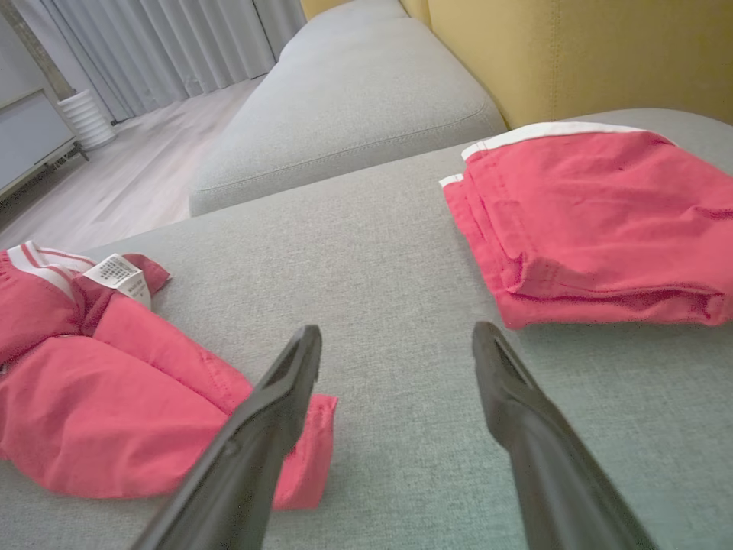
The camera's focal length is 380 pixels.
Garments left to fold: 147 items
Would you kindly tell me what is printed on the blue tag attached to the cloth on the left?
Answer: The tag on the left cloth is actually white rather than blue, and its dark printing is too unclear to read.
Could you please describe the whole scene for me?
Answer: Two pinkish-red cloth items with white trim lie on a grey sofa, the left one loosely crumpled and the right one neatly folded. Two dark gripper fingers reach in from the bottom of the view. Behind them are a yellow backrest, a pale wood-look floor, grey curtains and a white pot with a trunk rising from it.
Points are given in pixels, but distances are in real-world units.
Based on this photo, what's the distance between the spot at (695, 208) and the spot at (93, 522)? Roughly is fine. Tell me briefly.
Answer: They're about 370 mm apart.
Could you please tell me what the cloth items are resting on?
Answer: They are resting on what looks like the seat of a sofa covered in grey fabric.
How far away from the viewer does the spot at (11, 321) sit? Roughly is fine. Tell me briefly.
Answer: The depth is 245 mm.
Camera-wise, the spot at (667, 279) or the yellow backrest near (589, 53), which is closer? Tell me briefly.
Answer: Closer: the spot at (667, 279)
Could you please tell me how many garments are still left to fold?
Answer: There are 147 items left to fold.
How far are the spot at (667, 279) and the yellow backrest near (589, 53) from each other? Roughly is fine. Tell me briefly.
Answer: My estimate is 432 mm.
